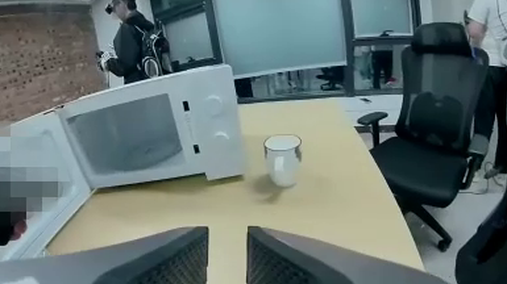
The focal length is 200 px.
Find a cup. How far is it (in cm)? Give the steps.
Position in the image: (283, 150)
Edge pixels: (266, 161), (300, 161)
Span in pixels = 300 - 266 = 34 px
True span ≈ 6.6 cm
Distance = focal length · true span / span in pixels = 200 · 6.6 / 34 = 38.8 cm
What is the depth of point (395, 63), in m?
1.991
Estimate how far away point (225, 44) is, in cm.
255.4
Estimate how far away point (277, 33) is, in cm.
228.2
